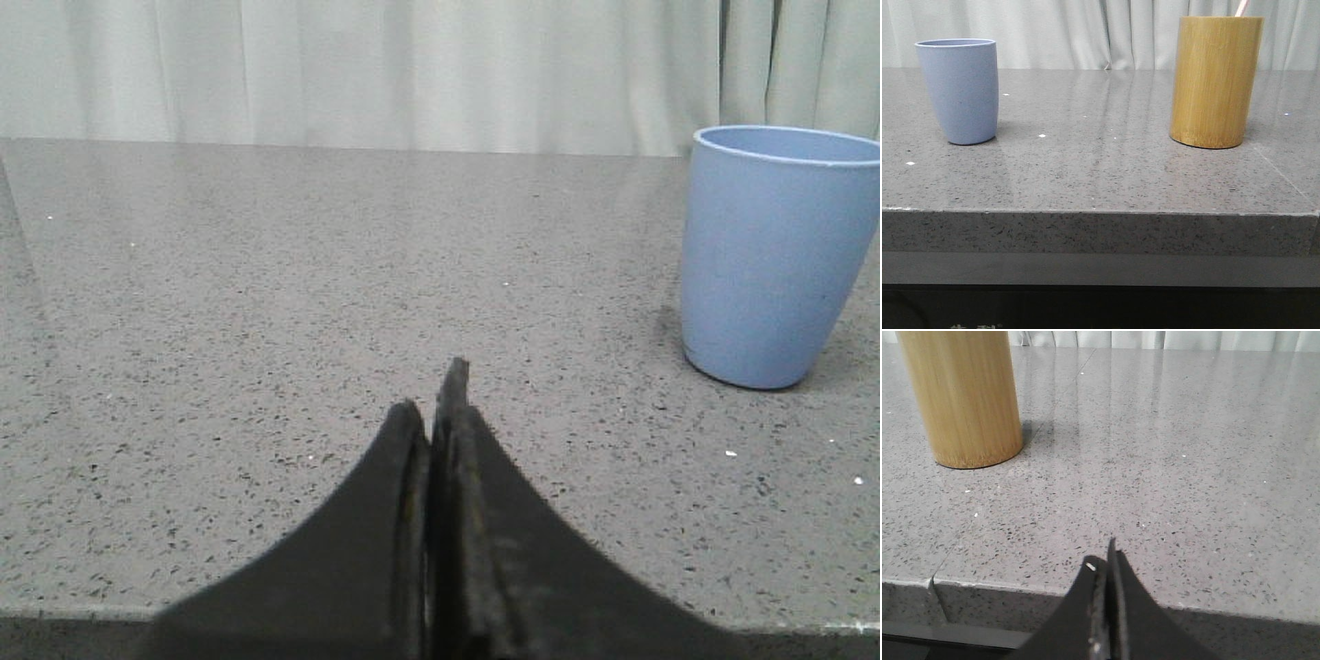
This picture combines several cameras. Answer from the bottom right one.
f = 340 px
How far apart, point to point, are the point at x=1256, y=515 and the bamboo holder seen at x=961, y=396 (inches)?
9.1
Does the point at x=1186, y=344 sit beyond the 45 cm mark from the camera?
yes
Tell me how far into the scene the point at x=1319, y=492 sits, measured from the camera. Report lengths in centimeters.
25.5
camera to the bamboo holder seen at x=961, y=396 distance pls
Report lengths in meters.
0.256
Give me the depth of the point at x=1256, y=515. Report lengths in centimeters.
23.3
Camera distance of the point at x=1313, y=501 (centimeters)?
24.5
